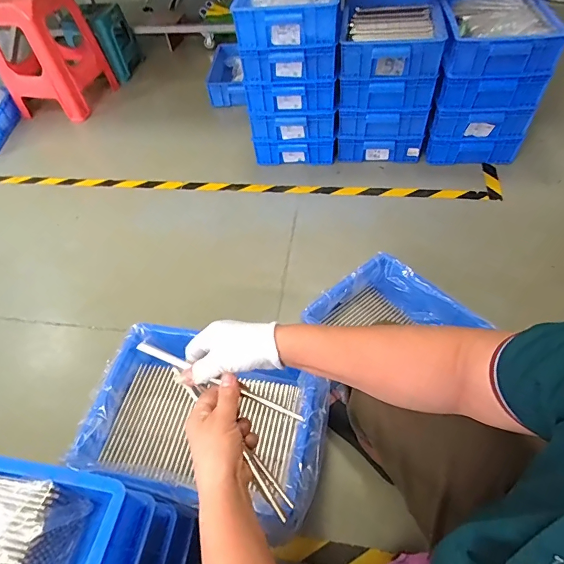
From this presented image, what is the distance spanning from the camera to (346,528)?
2.541ft

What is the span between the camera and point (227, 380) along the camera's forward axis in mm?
445

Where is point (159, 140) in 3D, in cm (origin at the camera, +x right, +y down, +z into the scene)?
(-56.5, -65.5, 183.0)

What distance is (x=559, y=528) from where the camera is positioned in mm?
195

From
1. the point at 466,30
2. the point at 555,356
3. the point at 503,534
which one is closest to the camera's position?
the point at 503,534

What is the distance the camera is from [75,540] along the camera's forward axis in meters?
0.522

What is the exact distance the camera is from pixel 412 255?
4.391 ft

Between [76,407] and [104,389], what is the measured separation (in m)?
0.232

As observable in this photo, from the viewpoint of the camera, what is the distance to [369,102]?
127.1 cm

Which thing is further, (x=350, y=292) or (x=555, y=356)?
(x=350, y=292)

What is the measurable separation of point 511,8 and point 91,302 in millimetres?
1537

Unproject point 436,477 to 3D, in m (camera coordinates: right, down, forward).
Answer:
(0.182, 0.230, 0.467)

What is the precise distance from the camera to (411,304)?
1.029 m

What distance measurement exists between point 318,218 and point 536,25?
0.836 m

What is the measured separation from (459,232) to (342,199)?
1.313ft

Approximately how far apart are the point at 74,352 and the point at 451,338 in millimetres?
972

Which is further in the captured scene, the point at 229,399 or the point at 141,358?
the point at 141,358

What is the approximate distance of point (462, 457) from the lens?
0.447m

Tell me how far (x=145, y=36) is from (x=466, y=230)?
5.940 feet

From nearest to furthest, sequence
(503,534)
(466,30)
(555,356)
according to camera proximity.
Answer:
1. (503,534)
2. (555,356)
3. (466,30)

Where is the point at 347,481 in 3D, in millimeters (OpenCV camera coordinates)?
(136, 414, 824)

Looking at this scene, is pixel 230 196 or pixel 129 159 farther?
pixel 129 159

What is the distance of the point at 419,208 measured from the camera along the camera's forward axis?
132.7cm
